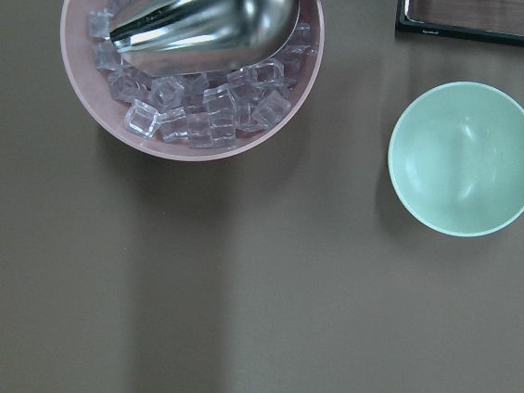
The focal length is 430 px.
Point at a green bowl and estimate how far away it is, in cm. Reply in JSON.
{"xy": [465, 156], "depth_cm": 42.2}
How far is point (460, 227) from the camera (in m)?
0.384
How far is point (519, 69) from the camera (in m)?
0.437
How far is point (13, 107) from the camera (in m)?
0.413
